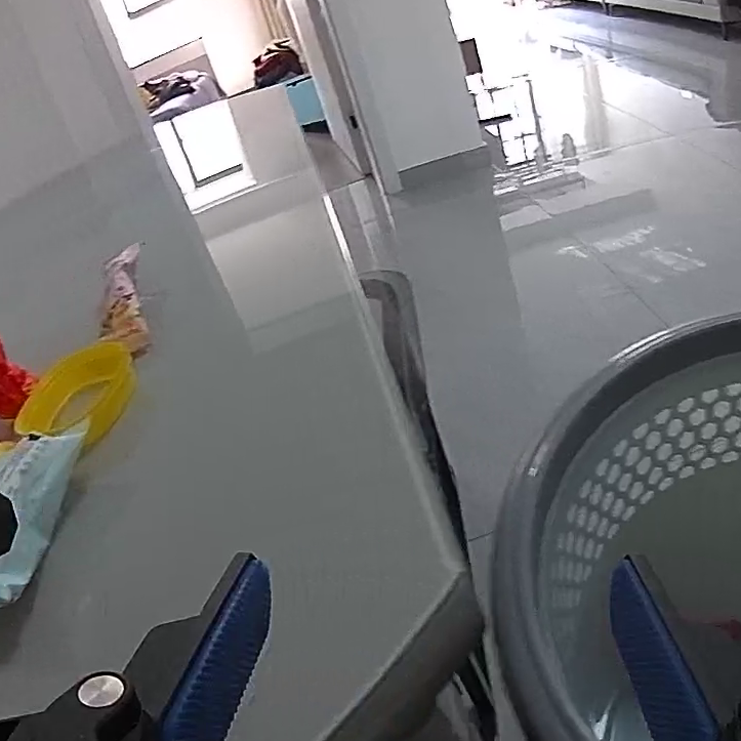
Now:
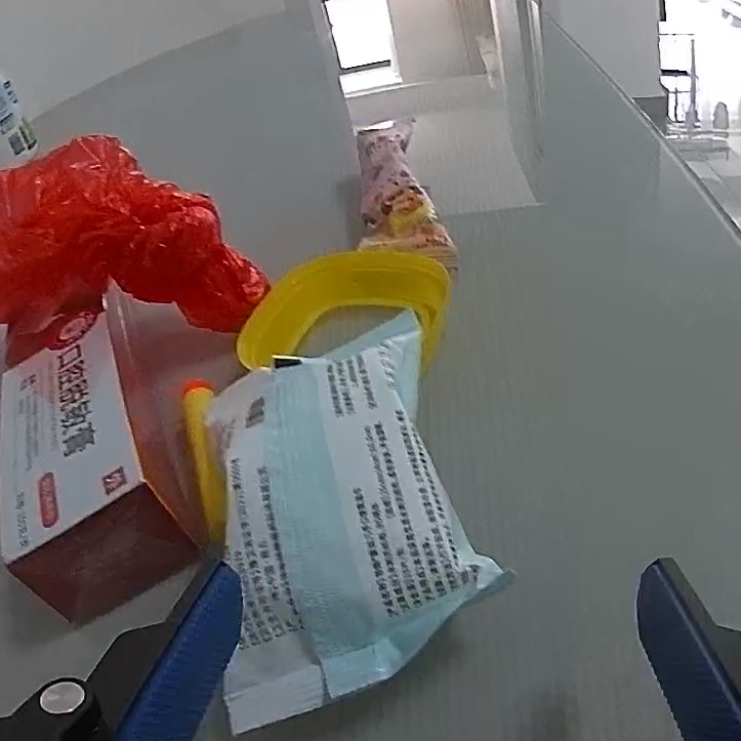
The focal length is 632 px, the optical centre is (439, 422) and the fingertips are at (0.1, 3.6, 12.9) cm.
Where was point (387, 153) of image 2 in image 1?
[113, 275]
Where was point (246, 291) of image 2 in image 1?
[24, 389]
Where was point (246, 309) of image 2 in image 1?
[23, 401]
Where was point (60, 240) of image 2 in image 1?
out of view
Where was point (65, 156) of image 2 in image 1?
out of view
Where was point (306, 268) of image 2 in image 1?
[58, 366]
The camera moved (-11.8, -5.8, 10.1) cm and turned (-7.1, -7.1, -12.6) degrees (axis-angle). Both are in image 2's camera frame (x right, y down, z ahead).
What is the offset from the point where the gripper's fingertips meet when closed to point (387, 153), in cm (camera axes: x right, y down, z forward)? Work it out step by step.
Match in image 1: (113, 275)
Lens distortion: too large to triangulate
Estimated depth: about 28.6 cm
Right of the camera: about -2.5 cm
Down from the camera: about -13.0 cm
From the fingertips = (right, down, depth) - fingertips = (-2.5, -13.0, 28.6) - (0.1, 3.6, 12.9) = (-2.6, -16.6, 15.7) cm
Between the fingers? no
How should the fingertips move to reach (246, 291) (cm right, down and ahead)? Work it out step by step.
Match in image 1: (24, 389)
Lens distortion: too large to triangulate
Estimated depth: about 23.9 cm
Right of the camera: about -7.7 cm
Down from the camera: about -5.2 cm
From the fingertips = (right, down, depth) - fingertips = (-7.7, -5.2, 23.9) - (0.1, 3.6, 12.9) = (-7.8, -8.8, 11.0) cm
Between the fingers? no
